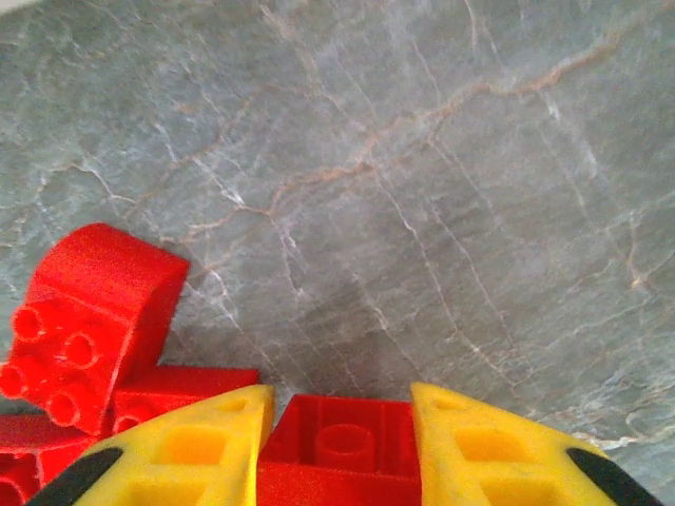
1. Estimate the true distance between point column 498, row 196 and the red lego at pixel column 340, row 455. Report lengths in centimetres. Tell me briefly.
About 6.9 cm.
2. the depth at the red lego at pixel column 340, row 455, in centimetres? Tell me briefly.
Somewhere near 7.7 cm.
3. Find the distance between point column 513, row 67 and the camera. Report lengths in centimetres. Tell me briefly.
Somewhere near 9.8 cm.
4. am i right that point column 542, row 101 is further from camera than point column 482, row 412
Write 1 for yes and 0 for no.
1
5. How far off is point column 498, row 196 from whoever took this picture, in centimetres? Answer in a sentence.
I'd estimate 10.1 cm.
